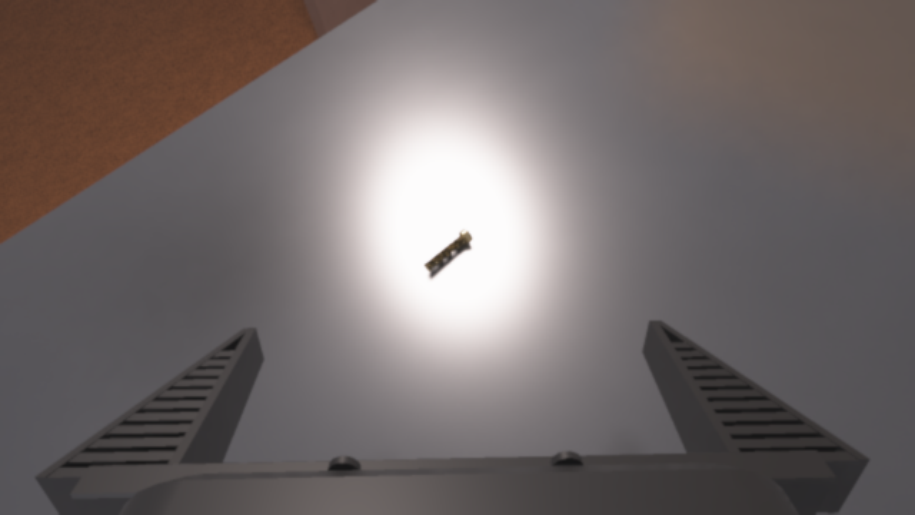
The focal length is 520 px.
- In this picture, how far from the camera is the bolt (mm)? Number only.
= 204
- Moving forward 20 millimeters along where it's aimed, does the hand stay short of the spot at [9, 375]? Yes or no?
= yes
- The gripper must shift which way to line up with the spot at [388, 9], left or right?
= left
